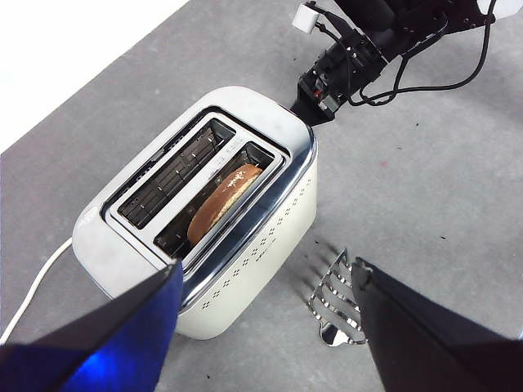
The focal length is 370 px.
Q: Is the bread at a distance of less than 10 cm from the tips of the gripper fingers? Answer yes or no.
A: No.
